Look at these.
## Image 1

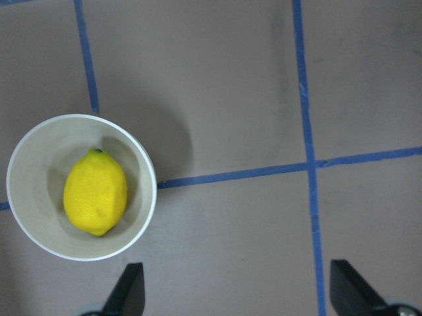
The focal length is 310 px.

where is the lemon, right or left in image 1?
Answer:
left
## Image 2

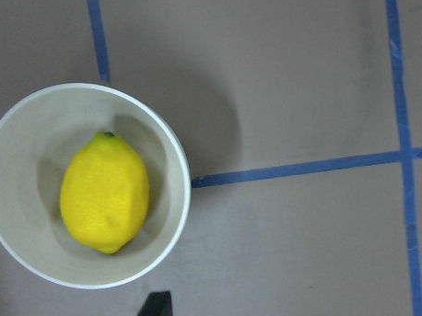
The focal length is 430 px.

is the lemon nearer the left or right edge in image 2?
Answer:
left
